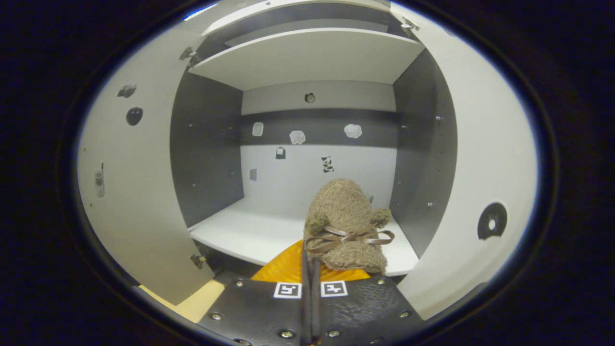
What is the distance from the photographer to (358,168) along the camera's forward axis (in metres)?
0.428

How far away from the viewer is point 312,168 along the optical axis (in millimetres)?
455

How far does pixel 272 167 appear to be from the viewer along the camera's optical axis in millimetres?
477

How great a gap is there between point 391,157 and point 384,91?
227 millimetres

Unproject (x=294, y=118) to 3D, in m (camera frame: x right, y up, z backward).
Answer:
(-0.041, 0.191, -0.425)

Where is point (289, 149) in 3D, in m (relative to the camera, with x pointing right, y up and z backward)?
(-0.056, 0.092, -0.452)

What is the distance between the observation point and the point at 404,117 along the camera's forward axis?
11.96 inches

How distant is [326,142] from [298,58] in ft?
0.887

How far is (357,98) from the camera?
14.78 inches

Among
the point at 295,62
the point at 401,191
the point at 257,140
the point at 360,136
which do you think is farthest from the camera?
the point at 257,140

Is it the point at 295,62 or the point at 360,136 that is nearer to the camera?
the point at 295,62

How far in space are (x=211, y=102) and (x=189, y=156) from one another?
18.0 centimetres

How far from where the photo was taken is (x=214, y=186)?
0.377 meters

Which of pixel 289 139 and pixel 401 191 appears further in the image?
pixel 289 139

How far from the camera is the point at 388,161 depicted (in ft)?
1.325

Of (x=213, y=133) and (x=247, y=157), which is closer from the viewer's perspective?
(x=213, y=133)

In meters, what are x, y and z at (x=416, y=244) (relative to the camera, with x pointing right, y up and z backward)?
(0.200, -0.144, -0.208)

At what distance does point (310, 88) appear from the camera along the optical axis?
1.285ft

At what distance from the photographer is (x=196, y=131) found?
0.953 feet

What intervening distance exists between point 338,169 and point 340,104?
0.217 metres

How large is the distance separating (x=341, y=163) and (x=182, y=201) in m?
0.431

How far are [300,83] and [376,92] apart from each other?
0.755ft

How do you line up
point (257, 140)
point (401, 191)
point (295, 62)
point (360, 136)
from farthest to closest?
point (257, 140)
point (360, 136)
point (401, 191)
point (295, 62)
